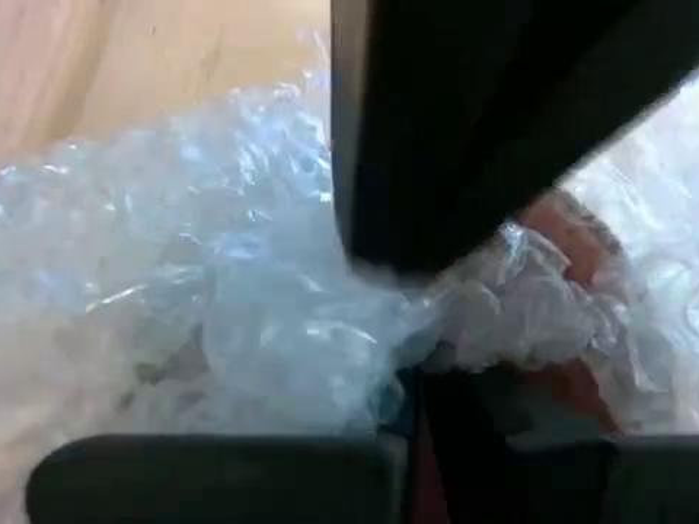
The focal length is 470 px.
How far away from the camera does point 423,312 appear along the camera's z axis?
91 millimetres

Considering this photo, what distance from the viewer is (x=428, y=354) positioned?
0.279 feet

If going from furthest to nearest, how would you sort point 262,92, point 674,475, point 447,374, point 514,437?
1. point 262,92
2. point 447,374
3. point 514,437
4. point 674,475

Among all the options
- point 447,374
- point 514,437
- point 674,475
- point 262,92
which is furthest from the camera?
point 262,92

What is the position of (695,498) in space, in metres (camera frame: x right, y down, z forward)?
(0.028, 0.019, 0.035)

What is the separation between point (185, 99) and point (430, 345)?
11.0 centimetres

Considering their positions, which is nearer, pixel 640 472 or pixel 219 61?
pixel 640 472

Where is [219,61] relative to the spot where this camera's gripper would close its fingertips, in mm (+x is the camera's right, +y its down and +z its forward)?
(-60, -81, 41)

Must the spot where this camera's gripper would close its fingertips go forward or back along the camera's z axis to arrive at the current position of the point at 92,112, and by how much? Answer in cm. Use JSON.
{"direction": "forward", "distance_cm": 3.8}

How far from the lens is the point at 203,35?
0.149 m

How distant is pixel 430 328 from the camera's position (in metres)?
0.093

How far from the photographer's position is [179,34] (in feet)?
0.488

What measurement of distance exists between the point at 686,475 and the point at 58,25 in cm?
18.0

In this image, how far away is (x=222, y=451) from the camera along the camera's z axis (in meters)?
0.036

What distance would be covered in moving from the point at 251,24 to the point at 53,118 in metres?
0.065

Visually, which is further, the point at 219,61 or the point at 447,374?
the point at 219,61

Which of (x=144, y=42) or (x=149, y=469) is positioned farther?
(x=144, y=42)

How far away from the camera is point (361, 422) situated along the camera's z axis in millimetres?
61

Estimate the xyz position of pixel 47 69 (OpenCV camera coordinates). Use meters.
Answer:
(-0.088, -0.056, 0.145)

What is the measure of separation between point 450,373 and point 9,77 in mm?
151

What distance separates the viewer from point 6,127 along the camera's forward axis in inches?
5.64

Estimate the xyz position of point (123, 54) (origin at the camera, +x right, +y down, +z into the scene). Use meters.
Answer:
(-0.068, -0.062, 0.147)

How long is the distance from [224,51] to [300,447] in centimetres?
14.3

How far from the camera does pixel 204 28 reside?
0.490 feet

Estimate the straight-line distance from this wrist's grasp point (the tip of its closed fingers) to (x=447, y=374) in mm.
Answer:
28
